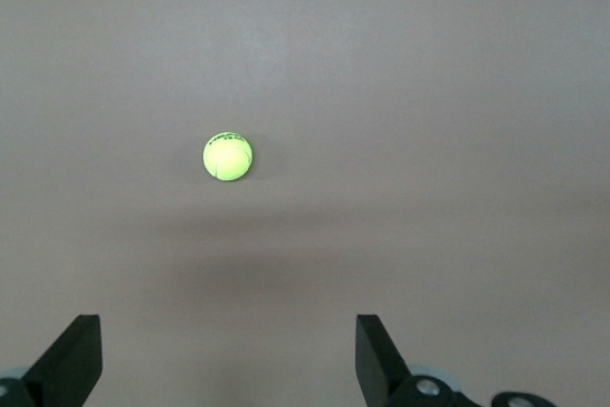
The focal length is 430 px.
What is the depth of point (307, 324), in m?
0.652
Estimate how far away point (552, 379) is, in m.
0.650
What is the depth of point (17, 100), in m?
0.627
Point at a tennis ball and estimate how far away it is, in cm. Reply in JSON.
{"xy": [227, 152], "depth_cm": 57.2}
